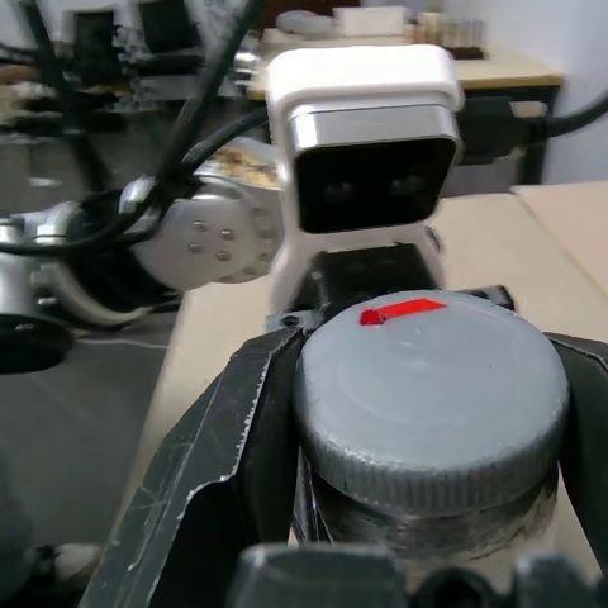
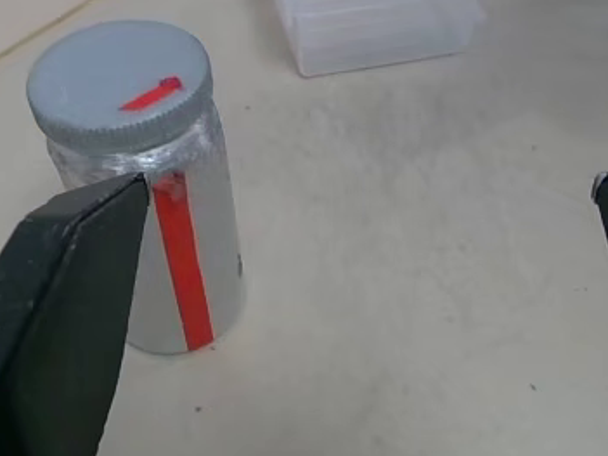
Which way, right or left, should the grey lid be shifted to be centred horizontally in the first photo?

left

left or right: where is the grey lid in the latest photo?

left

